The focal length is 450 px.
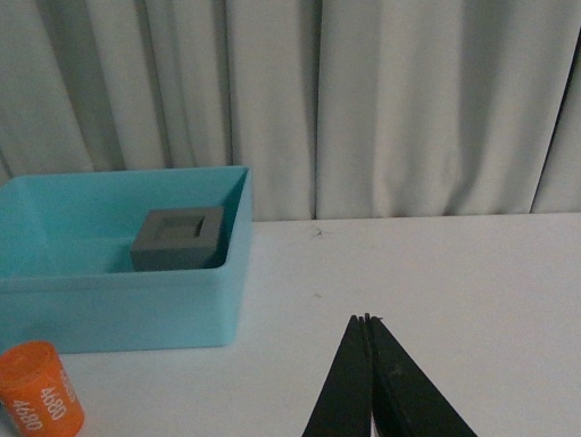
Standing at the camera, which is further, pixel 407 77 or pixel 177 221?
pixel 407 77

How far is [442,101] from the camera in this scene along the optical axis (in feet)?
1.925

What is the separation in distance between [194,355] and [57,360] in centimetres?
13.4

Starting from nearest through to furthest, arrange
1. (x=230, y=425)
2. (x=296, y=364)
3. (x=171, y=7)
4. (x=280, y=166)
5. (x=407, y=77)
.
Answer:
(x=230, y=425) → (x=296, y=364) → (x=171, y=7) → (x=407, y=77) → (x=280, y=166)

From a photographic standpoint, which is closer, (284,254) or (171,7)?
(171,7)

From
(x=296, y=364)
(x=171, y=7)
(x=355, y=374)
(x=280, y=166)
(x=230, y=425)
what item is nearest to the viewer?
(x=355, y=374)

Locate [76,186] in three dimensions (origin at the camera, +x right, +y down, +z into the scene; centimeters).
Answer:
(-29.0, -4.4, 62.6)

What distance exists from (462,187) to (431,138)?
101 millimetres

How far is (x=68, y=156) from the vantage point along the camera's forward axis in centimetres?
63.8

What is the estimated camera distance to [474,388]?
16.12 inches

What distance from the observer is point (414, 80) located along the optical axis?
1.889 ft

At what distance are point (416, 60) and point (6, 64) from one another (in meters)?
0.503

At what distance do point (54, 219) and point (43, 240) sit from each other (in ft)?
0.117

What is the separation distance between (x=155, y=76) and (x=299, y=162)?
21.9cm

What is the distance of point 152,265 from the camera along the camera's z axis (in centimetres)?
48.7

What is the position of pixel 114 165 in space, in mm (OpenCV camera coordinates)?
(-253, -76, 661)

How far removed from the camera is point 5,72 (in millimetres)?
568

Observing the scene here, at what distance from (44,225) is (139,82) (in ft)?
0.831

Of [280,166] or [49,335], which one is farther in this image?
[280,166]

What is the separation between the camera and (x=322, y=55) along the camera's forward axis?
550 mm

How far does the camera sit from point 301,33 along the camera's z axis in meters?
0.549

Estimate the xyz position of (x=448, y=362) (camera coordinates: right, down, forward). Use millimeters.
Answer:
(157, 143, 439)

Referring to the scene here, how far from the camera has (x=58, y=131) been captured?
2.024 feet
